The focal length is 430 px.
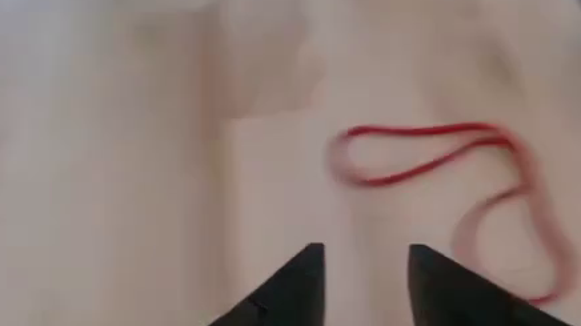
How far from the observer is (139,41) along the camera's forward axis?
22.7 centimetres

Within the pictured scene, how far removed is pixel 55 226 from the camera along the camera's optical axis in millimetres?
172

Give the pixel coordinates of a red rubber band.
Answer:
[524,166]

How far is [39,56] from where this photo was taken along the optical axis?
0.739ft

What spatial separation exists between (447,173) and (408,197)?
0.020m

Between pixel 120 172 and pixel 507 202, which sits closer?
pixel 507 202

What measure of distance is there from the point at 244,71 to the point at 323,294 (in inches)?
5.56

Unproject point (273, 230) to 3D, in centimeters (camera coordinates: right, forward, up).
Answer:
(-0.6, 16.4, -2.6)

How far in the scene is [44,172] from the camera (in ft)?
0.612

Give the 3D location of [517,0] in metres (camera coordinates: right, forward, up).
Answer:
(0.123, 0.228, 0.088)

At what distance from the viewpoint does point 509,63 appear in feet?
0.668

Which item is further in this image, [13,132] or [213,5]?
[213,5]

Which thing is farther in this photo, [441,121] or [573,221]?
[441,121]

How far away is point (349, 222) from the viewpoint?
164 mm

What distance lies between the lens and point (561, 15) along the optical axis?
0.721 feet

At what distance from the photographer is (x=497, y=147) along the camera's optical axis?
17.8cm

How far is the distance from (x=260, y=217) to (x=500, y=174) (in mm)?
99

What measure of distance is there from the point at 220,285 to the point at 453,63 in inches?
5.84
